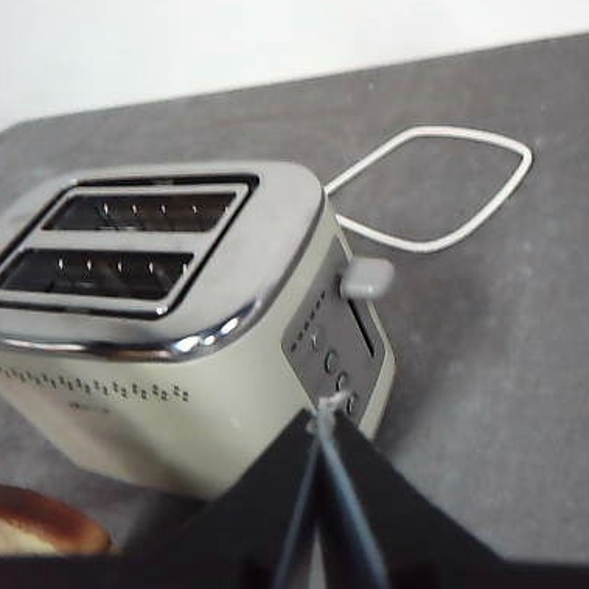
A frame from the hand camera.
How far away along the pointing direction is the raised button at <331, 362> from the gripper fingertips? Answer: 23.8 cm
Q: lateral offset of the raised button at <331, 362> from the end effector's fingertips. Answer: 0.2 cm to the right
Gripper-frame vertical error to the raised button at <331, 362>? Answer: 11.0 cm down
